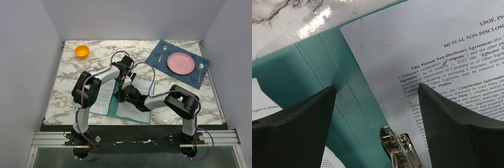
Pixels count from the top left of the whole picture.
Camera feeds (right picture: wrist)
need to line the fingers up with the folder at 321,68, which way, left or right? Left for the folder at 321,68.
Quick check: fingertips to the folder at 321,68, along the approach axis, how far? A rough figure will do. Close to 1 cm.
